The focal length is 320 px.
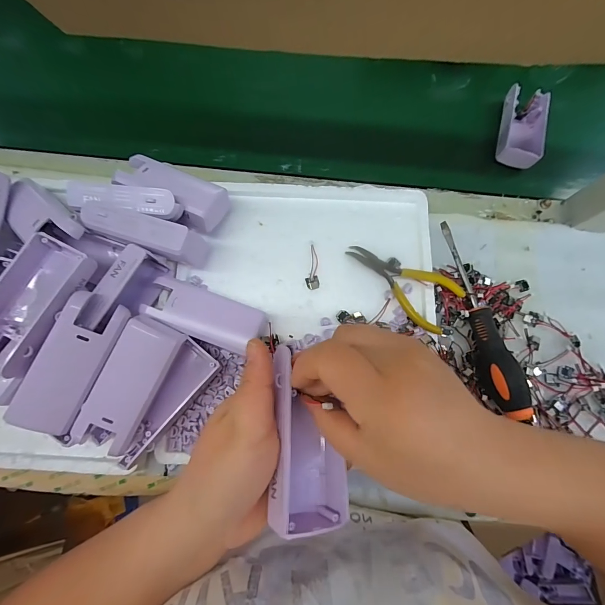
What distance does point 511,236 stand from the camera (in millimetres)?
359

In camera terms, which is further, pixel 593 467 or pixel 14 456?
pixel 14 456

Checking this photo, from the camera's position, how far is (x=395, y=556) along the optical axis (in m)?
0.187

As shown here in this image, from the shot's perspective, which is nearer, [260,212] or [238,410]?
[238,410]

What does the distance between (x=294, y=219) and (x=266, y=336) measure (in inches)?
4.96

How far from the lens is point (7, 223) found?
0.294m

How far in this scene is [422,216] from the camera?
1.112ft

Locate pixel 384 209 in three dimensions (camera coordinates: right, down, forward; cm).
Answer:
(8.8, -10.0, 34.2)

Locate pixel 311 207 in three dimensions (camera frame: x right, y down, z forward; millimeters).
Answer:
(10, -100, 337)

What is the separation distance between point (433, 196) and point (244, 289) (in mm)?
243

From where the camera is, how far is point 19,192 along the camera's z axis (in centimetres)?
30.9

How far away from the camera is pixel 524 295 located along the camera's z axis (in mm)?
334

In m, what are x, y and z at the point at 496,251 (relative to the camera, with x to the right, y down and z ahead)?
(0.216, -0.056, 0.355)

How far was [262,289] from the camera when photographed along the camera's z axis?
320 mm

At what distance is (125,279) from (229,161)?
0.198m

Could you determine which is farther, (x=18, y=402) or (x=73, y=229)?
(x=73, y=229)

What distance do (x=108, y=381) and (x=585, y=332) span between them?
17.99 inches

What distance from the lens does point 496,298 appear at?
336 millimetres

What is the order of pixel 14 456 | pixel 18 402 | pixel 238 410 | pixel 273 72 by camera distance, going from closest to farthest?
1. pixel 238 410
2. pixel 18 402
3. pixel 14 456
4. pixel 273 72

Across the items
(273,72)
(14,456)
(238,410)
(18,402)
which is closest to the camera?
(238,410)

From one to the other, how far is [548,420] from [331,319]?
0.231m

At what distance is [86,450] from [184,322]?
0.452 ft

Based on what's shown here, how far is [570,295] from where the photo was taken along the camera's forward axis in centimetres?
34.6
